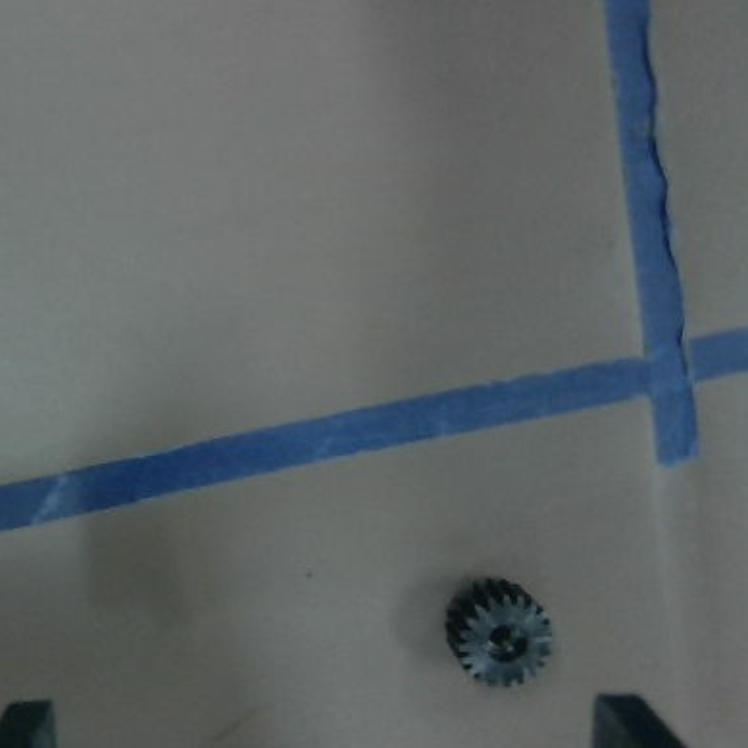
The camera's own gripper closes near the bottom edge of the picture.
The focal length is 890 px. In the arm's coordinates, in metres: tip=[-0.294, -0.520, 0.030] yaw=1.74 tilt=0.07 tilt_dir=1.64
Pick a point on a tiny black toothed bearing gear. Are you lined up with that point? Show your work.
Tiny black toothed bearing gear: pixel (498, 629)
Going straight down, the gripper lands at: (293, 629)
Gap right in the picture ≈ 0.046 m
Gap up in the picture ≈ 0.000 m
Picture right, in the arm's axes = (cos(yaw), sin(yaw)) = (cos(1.74), sin(1.74)) = (-0.168, 0.986)
Picture up, in the arm's axes = (-sin(yaw), cos(yaw)) = (-0.986, -0.168)
Move = gap right * picture right + gap up * picture up = 0.046 * (-0.168, 0.986) + 0.000 * (-0.986, -0.168) = (-0.008, 0.045) m
New position = tip + move = (-0.294, -0.520) + (-0.008, 0.045) = (-0.302, -0.475) m
Length of the move = sqrt((-0.008)^2 + 0.045^2) = 0.046 m
Lined up (within 0.02 m)? 0.046 >= 0.02, so no
